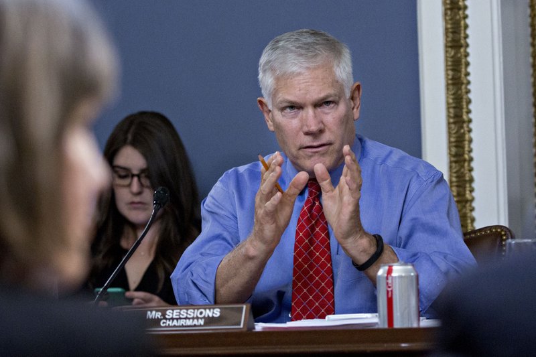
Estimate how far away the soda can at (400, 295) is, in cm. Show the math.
Edge pixels: (396, 263), (399, 328)
Actual size across the view ≈ 12.1 cm
Size in the image = √((399 − 396)² + (328 − 263)²) = 65 px
Focal length ≈ 1670 px
Distance = focal length × actual size ÷ size in the image = 1670 × 12.1 ÷ 65 = 310.9 cm
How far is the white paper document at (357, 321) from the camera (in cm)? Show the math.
Edge pixels: (253, 324), (437, 320)
Actual size across the view ≈ 36.7 cm
Size in the image = √((437 − 253)² + (324 − 320)²) = 184 px
Distance = focal length × actual size ÷ size in the image = 1670 × 36.7 ÷ 184 = 333.1 cm
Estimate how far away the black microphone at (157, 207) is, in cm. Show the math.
Edge pixels: (163, 187), (98, 302)
Actual size across the view ≈ 35.2 cm
Size in the image = √((163 − 98)² + (302 − 187)²) = 132 px
Distance = focal length × actual size ÷ size in the image = 1670 × 35.2 ÷ 132 = 445.3 cm
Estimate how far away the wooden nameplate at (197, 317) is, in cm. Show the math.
Edge pixels: (127, 310), (250, 306)
Actual size across the view ≈ 22.7 cm
Size in the image = √((250 − 127)² + (310 − 306)²) = 123 px
Distance = focal length × actual size ÷ size in the image = 1670 × 22.7 ÷ 123 = 308.2 cm
